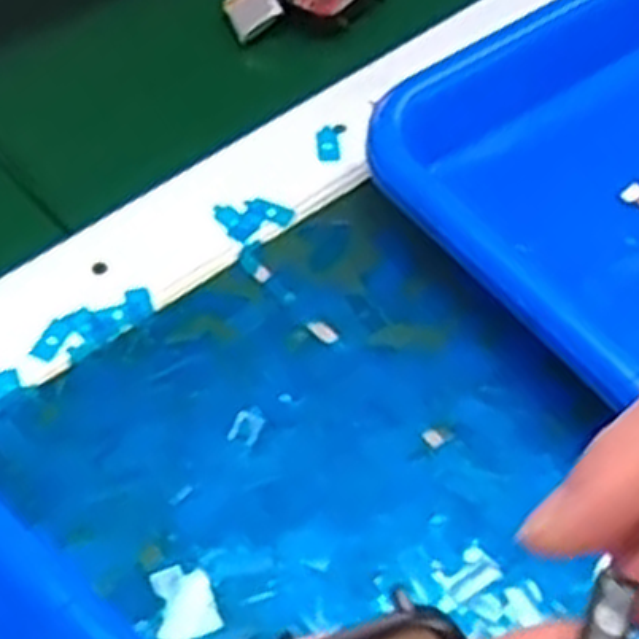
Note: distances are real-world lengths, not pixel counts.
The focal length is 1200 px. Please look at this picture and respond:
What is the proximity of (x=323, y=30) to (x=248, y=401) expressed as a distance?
0.548ft

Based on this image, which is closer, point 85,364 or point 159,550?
point 159,550

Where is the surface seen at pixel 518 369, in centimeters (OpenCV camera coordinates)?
(5.9, 1.5, 35.4)

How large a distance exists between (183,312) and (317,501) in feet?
0.249

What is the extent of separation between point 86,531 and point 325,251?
0.117m

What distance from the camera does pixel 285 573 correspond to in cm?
31.6

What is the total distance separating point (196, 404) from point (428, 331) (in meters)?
0.073

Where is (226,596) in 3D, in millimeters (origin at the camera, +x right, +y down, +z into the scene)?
(-24, 71, 314)

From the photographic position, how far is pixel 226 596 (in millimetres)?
314

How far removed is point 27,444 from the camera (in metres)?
0.339

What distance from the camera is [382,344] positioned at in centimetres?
36.0

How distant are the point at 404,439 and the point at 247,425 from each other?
0.045m

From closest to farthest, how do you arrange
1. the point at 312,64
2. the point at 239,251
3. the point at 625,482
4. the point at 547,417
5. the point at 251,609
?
the point at 625,482 → the point at 251,609 → the point at 547,417 → the point at 239,251 → the point at 312,64

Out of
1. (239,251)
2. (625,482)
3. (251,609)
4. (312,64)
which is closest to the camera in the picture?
(625,482)

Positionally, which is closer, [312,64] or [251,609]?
[251,609]

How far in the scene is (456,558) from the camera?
0.318 m

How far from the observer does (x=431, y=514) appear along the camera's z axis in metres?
0.327

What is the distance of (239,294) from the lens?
372mm

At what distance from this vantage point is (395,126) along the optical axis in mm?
369

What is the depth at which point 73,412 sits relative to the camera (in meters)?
0.346

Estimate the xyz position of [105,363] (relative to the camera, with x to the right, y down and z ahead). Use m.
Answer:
(-0.063, 0.013, 0.356)

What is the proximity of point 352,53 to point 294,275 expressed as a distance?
0.377ft

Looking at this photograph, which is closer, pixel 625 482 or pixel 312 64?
pixel 625 482
